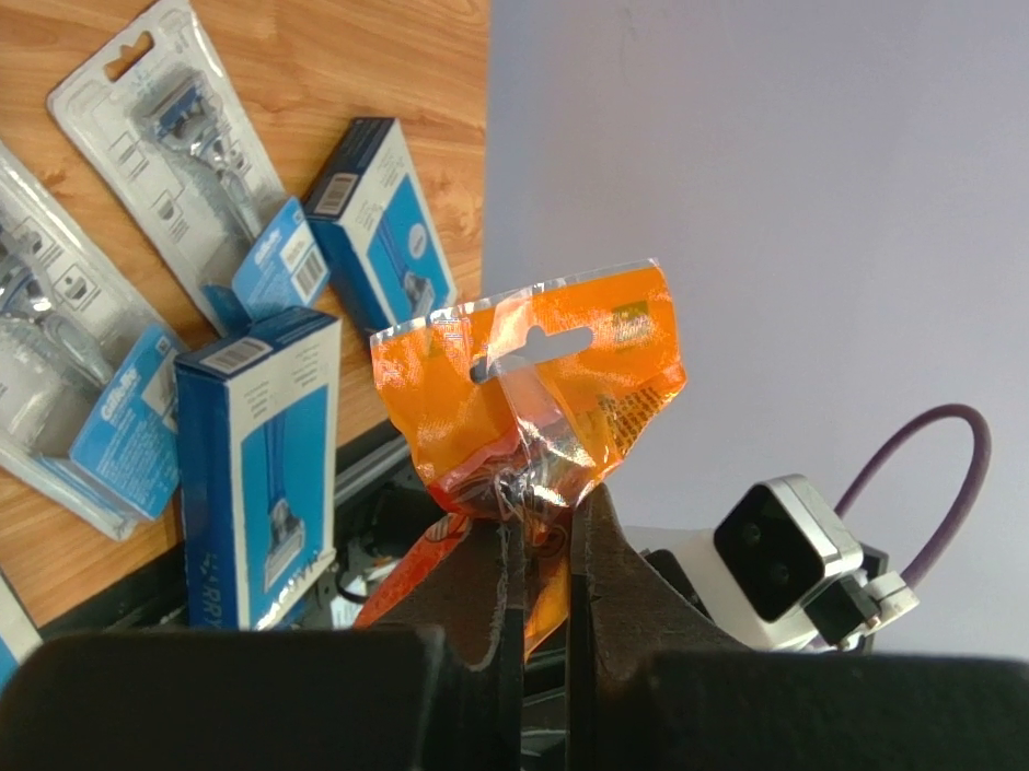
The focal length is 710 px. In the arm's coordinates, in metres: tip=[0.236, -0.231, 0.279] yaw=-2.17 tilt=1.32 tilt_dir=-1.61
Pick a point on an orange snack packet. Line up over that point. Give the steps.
Orange snack packet: pixel (518, 417)
Spot straight below the gripper: left of the picture
Error right in the picture ≈ -0.026 m (measured in the arm's xy plane; from this camera angle, the point appears right of the landing spot)
Error up in the picture ≈ 0.026 m
Picture right, in the arm's axes = (cos(yaw), sin(yaw)) = (cos(-2.17), sin(-2.17)) = (-0.564, -0.826)
Picture up, in the arm's axes = (-sin(yaw), cos(yaw)) = (0.826, -0.564)
Move = error right × picture right + error up × picture up = -0.026 × (-0.564, -0.826) + 0.026 × (0.826, -0.564) = (0.036, 0.007) m
New position = tip + move = (0.236, -0.231) + (0.036, 0.007) = (0.272, -0.224) m
Distance to move = √(0.036² + 0.007²) = 0.037 m
Lined up to begin with (within 0.02 m)? 0.037 ≥ 0.02, so no
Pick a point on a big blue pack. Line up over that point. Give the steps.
Big blue pack: pixel (255, 384)
Spot straight below the gripper: left of the picture
Error right in the picture ≈ 0.165 m
Error up in the picture ≈ -0.048 m
Picture right, in the arm's axes = (cos(yaw), sin(yaw)) = (cos(-2.17), sin(-2.17)) = (-0.564, -0.826)
Picture up, in the arm's axes = (-sin(yaw), cos(yaw)) = (0.826, -0.564)
Move = error right × picture right + error up × picture up = 0.165 × (-0.564, -0.826) + (-0.048) × (0.826, -0.564) = (-0.133, -0.109) m
New position = tip + move = (0.236, -0.231) + (-0.133, -0.109) = (0.103, -0.340) m
Distance to move = √((-0.133)² + (-0.109)²) = 0.172 m
Lined up to begin with (within 0.02 m)? 0.172 ≥ 0.02, so no
